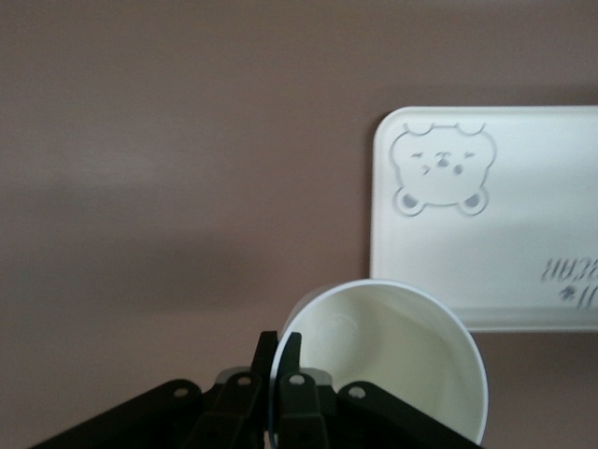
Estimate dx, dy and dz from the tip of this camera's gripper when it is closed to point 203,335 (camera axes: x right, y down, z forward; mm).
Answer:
(-93, 49, 213)

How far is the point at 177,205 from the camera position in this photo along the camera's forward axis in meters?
0.358

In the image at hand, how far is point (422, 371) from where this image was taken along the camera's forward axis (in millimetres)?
173

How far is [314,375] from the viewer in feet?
0.424

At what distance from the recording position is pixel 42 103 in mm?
343

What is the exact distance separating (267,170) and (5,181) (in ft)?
0.850

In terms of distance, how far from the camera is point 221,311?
1.226 feet

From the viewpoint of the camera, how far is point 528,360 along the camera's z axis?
383 millimetres

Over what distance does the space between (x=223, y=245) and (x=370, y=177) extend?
160mm

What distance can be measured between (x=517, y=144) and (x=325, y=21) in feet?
0.714

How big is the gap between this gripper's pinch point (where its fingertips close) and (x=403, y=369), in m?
0.066

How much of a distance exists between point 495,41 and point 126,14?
1.132ft

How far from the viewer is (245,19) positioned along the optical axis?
333 mm

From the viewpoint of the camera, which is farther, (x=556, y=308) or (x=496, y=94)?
(x=556, y=308)

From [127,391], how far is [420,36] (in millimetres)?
467

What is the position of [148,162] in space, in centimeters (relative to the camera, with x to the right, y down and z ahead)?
(-15.0, -6.5, 35.1)

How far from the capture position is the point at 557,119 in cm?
34.5

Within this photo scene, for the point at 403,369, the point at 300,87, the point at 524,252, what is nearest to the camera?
the point at 403,369

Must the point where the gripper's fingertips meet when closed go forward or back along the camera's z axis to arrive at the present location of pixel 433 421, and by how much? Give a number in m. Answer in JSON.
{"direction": "back", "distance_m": 0.067}

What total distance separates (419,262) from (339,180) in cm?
11.5

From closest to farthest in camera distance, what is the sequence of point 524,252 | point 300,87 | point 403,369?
1. point 403,369
2. point 300,87
3. point 524,252

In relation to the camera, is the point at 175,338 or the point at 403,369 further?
the point at 175,338

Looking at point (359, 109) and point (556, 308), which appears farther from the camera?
point (556, 308)

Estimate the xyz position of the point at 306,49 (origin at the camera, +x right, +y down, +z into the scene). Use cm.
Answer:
(0.4, -16.8, 33.7)

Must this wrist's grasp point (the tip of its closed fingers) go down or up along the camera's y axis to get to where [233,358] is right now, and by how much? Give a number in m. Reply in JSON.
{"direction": "down", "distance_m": 0.075}

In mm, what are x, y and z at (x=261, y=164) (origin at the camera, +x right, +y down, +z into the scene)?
(-40, -63, 352)

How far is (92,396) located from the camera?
38.7cm
